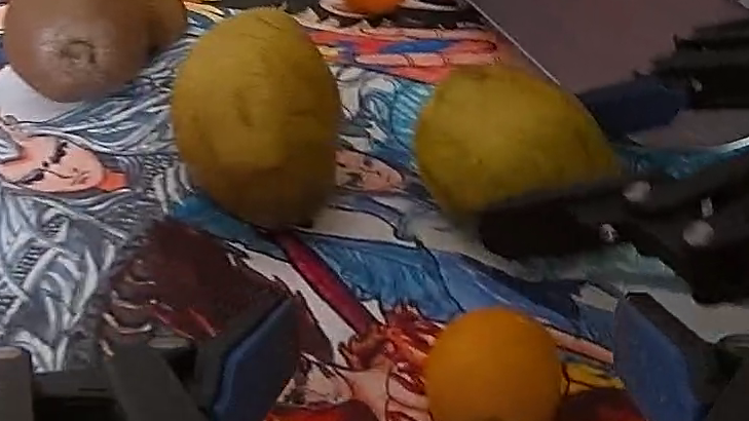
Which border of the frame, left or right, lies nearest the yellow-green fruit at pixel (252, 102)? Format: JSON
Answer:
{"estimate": "left"}
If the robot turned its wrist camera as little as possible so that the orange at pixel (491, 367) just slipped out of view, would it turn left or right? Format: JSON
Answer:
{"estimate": "left"}
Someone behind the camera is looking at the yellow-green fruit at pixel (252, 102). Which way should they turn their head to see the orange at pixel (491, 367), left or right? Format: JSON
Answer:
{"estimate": "right"}
